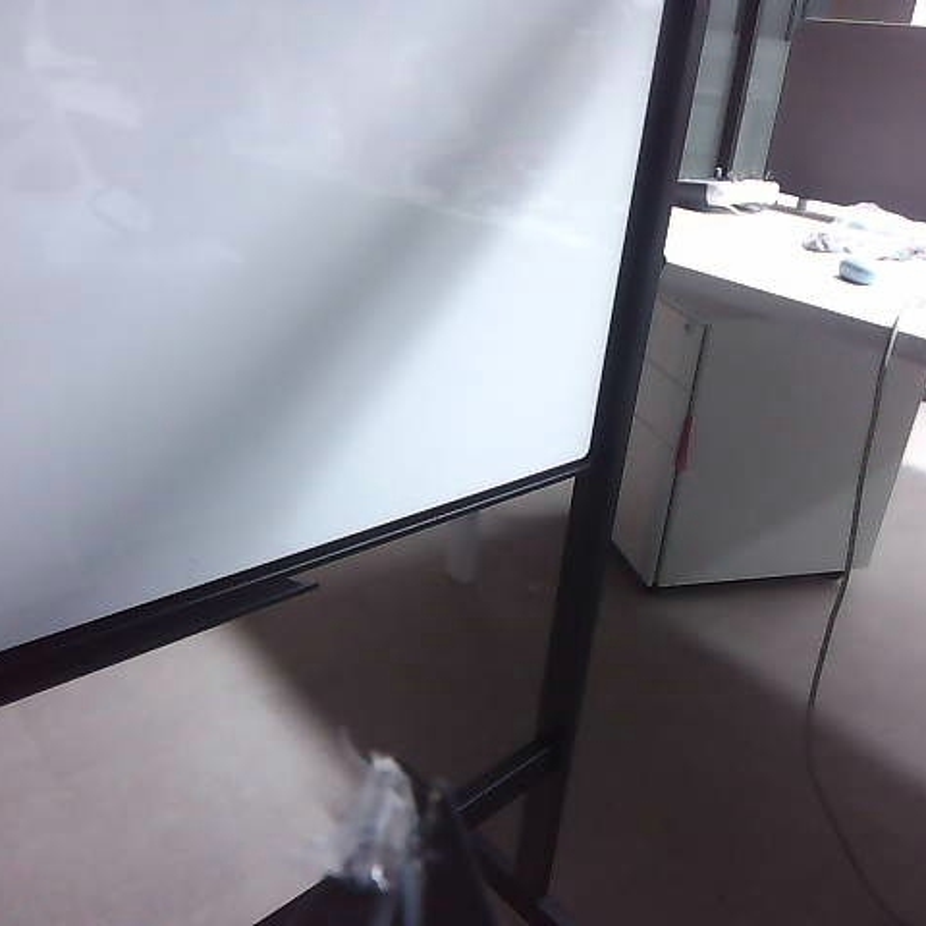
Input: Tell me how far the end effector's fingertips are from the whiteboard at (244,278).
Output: 42.7 cm
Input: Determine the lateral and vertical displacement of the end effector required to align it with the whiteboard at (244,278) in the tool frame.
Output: left by 13.3 cm, down by 6.3 cm
